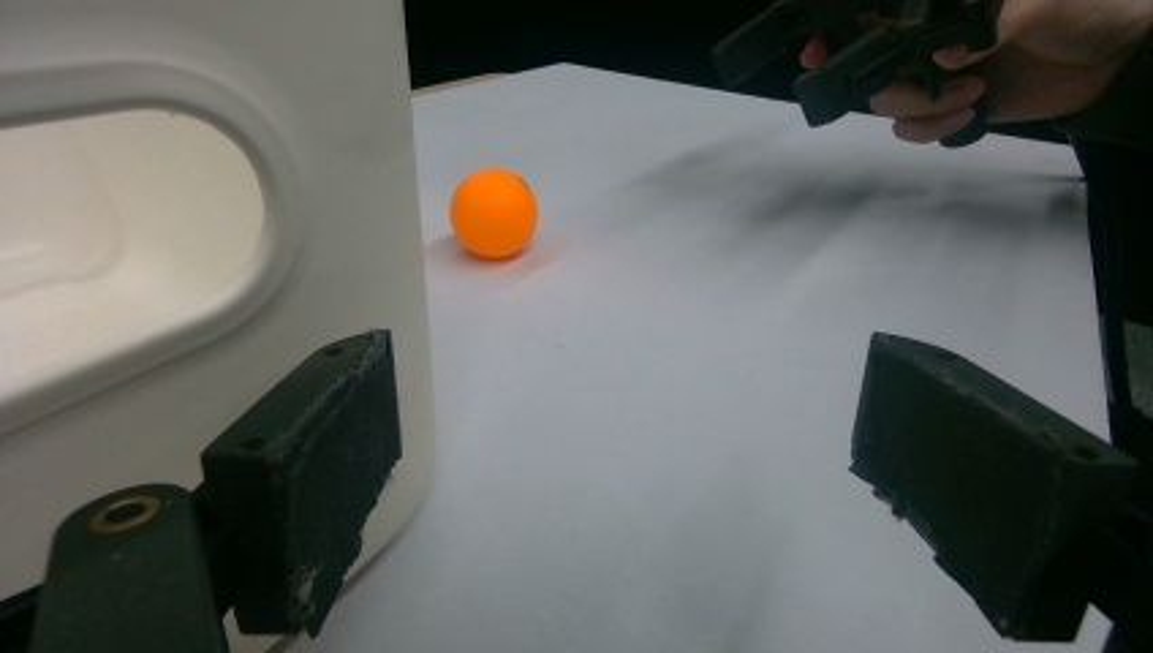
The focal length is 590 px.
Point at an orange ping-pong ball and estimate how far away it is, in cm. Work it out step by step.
Pixel: (493, 199)
Endpoints: (493, 170), (493, 257)
Apparent size = 257 - 170 = 87 px
Physical size ≈ 3.9 cm
Distance = focal length × physical size / apparent size = 590 × 3.9 / 87 = 26.4 cm
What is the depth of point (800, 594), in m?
0.141
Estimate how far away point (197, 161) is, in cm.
18.7
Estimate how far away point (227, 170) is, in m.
0.179
